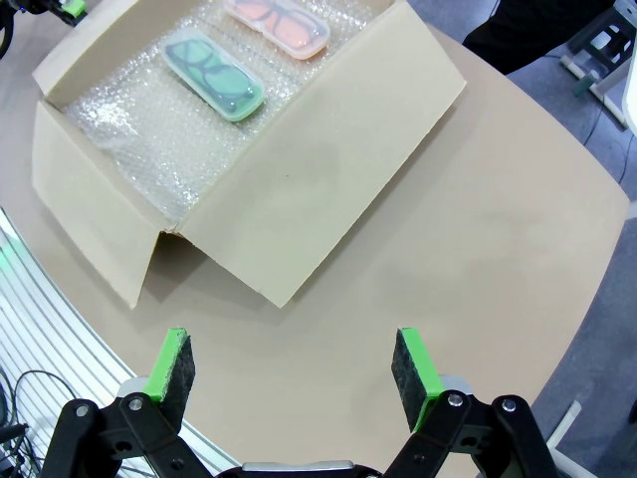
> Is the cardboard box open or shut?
Open
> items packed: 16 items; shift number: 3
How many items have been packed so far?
16 items
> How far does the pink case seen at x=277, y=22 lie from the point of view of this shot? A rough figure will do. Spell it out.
Three hundred ninety-five millimetres
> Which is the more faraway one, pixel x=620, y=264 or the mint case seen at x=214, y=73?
Pixel x=620, y=264
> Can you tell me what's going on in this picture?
A robot gripper with green-edged fingers faces a tan table holding a cardboard box, with two translucent glasses cases inside on plastic cushioning.
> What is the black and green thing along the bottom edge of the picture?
A robot gripper
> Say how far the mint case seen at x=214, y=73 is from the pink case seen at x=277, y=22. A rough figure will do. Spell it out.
One hundred six millimetres
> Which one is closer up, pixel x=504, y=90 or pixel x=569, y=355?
Pixel x=504, y=90
